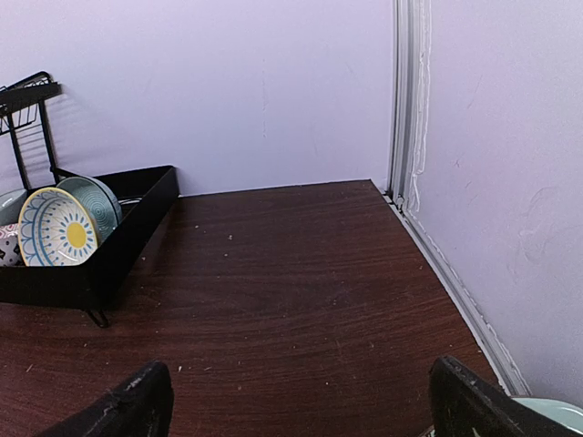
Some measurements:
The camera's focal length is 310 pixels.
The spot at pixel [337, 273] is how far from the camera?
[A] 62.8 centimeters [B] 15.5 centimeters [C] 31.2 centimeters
C

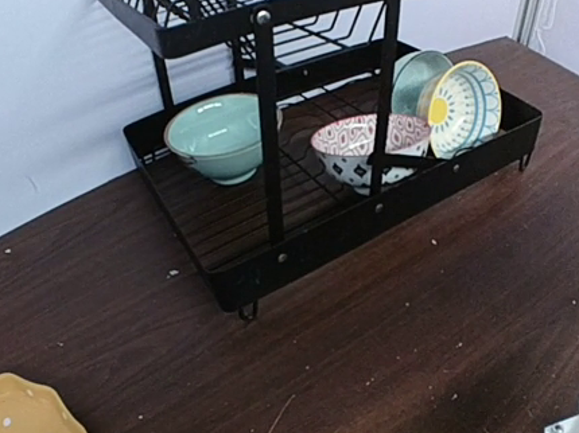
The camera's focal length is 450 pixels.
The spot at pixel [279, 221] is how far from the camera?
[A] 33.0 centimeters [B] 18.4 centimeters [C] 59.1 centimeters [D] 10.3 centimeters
A

